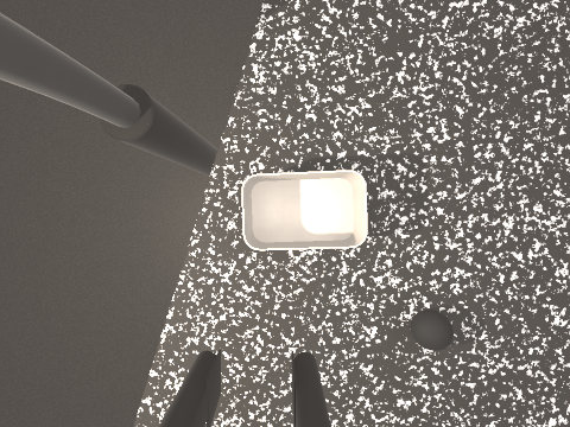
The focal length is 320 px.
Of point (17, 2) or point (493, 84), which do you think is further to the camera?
point (17, 2)

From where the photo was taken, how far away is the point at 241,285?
0.505 meters

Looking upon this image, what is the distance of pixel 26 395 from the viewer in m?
1.253

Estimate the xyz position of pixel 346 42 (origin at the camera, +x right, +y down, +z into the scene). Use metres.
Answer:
(0.095, -0.266, 0.496)

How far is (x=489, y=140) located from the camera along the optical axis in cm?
49.3

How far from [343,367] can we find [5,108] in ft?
5.173

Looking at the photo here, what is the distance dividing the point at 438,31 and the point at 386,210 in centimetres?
28.5

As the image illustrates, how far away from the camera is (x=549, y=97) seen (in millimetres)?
490

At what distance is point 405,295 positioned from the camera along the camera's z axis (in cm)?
49.9

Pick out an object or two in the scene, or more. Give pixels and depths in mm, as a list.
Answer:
- bin (304, 210): 498 mm
- ball (431, 330): 445 mm

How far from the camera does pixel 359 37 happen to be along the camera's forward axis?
0.496 m

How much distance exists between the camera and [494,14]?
49.0cm

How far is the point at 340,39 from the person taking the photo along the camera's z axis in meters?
0.497

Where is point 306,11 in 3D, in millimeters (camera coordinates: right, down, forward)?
(34, -316, 497)

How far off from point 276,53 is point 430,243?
382mm

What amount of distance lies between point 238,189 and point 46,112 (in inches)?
47.37

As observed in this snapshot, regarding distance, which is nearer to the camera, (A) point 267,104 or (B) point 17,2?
(A) point 267,104
